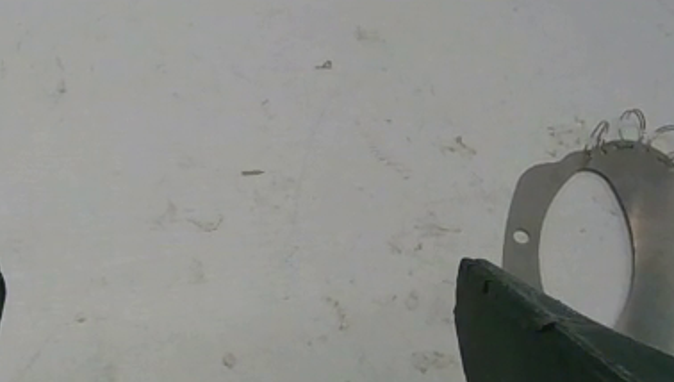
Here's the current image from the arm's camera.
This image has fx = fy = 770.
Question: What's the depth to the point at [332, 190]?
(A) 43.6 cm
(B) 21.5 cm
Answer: A

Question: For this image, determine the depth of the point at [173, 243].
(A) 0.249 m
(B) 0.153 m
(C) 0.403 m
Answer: C

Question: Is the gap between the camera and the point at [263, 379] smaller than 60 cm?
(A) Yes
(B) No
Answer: A

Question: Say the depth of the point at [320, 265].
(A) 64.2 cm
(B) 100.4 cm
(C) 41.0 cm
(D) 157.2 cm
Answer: C

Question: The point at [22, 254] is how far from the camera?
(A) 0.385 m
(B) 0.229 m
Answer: A

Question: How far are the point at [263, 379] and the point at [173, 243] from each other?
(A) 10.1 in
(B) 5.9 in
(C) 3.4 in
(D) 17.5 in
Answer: C

